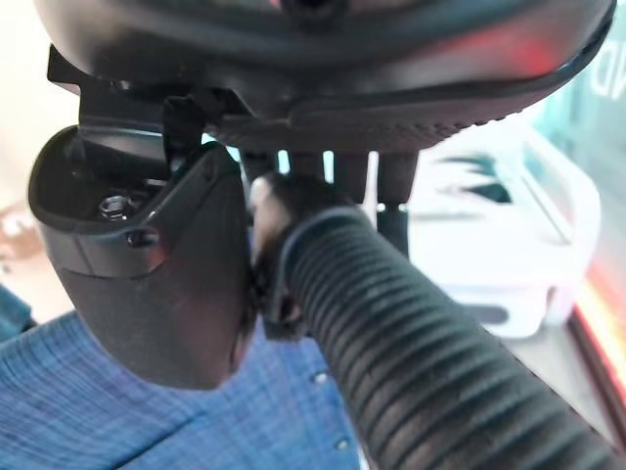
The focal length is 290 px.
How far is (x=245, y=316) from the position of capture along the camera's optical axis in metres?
0.085

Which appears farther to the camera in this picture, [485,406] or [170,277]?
[170,277]

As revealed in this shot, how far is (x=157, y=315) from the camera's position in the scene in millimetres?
65

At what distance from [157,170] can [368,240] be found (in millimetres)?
47

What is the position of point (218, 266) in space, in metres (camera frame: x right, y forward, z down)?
(-0.023, 0.072, 0.005)

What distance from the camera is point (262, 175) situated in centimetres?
9.7

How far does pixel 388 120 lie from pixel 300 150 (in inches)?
0.99

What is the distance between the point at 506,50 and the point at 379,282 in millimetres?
45

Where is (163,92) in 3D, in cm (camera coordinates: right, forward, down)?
(-2.8, 5.6, -2.9)

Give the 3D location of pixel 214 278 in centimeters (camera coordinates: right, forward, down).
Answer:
(-2.3, 7.1, 0.8)

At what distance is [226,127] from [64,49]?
0.030 m

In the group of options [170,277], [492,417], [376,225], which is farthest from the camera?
[376,225]

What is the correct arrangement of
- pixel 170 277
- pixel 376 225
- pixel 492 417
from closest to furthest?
1. pixel 492 417
2. pixel 170 277
3. pixel 376 225

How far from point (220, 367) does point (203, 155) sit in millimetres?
57

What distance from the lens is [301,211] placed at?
0.250ft

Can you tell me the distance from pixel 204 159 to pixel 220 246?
20 millimetres

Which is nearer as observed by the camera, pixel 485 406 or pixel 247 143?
pixel 485 406

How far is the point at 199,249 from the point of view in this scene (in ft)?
0.214

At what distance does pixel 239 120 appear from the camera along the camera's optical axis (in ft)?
0.217

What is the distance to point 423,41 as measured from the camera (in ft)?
0.149

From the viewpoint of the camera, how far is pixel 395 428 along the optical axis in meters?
0.045

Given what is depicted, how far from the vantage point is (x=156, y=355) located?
71 mm

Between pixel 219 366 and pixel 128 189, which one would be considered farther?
pixel 219 366
